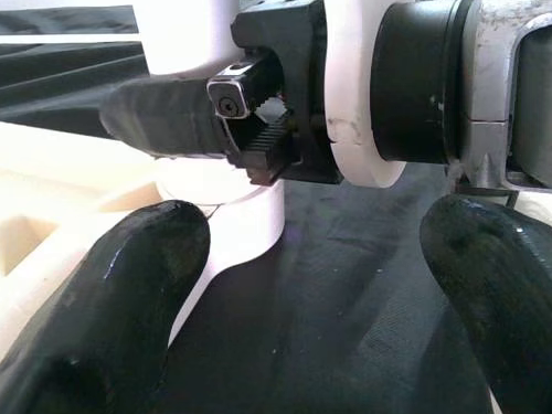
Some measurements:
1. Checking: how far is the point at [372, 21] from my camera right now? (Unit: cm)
10.1 cm.
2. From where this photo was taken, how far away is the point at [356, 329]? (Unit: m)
0.183 m.
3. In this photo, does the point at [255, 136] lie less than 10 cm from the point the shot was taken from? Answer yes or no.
No.
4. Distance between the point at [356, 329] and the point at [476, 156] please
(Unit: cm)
10.3 cm.
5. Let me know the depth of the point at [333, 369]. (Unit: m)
0.171 m.
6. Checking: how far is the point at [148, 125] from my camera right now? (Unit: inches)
5.5 in.
